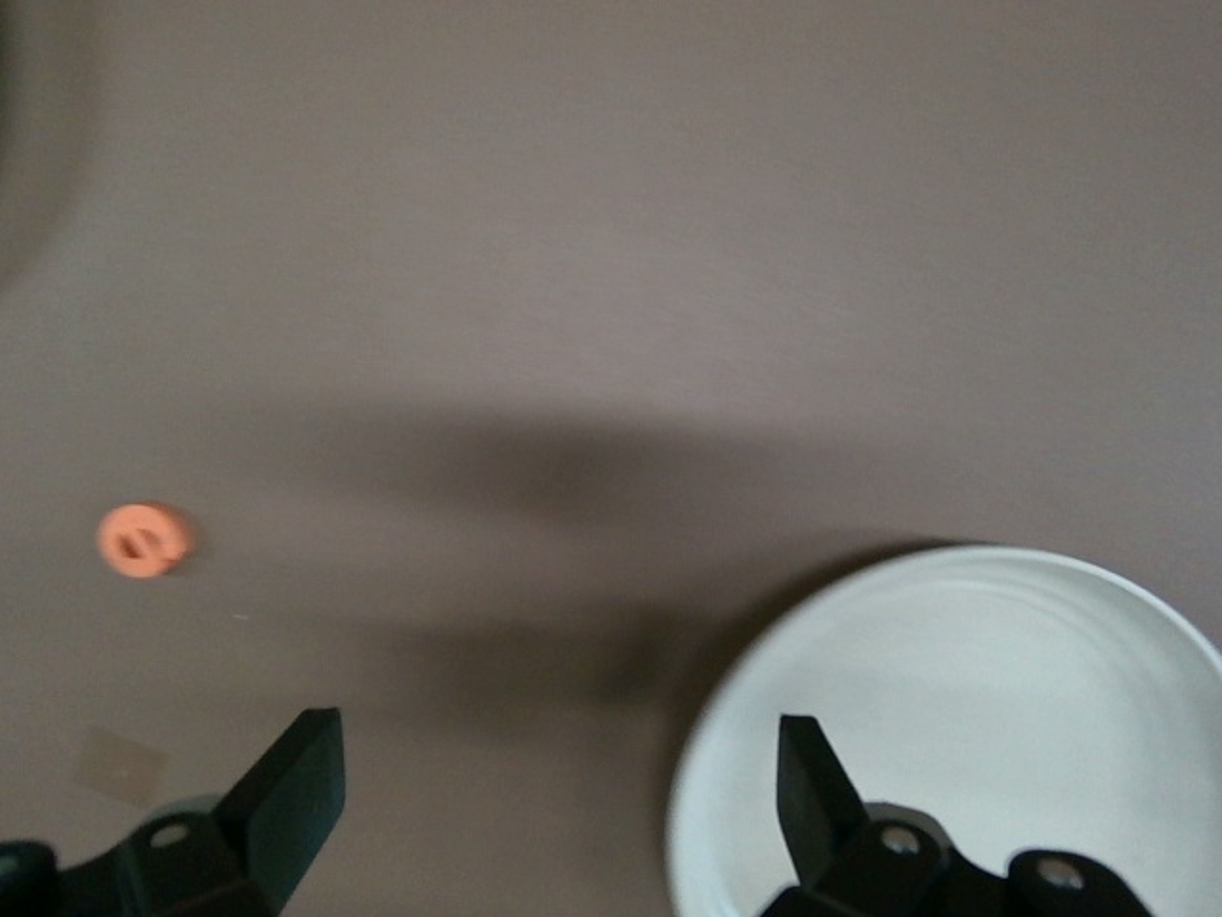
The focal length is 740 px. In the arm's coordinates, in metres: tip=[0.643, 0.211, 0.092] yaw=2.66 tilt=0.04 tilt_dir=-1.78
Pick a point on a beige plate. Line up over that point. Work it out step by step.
Beige plate: pixel (1030, 667)
Spot straight below the gripper: (585, 610)
Error right in the picture ≈ 0.156 m
Error up in the picture ≈ -0.022 m
Picture right, in the arm's axes = (cos(yaw), sin(yaw)) = (cos(2.66), sin(2.66)) = (-0.886, 0.463)
Picture up, in the arm's axes = (-sin(yaw), cos(yaw)) = (-0.463, -0.886)
Move = error right * picture right + error up * picture up = 0.156 * (-0.886, 0.463) + (-0.022) * (-0.463, -0.886) = (-0.128, 0.092) m
New position = tip + move = (0.643, 0.211) + (-0.128, 0.092) = (0.515, 0.303) m
Length of the move = sqrt((-0.128)^2 + 0.092^2) = 0.158 m
Already lined up (within 0.02 m)? 0.158 >= 0.02, so no
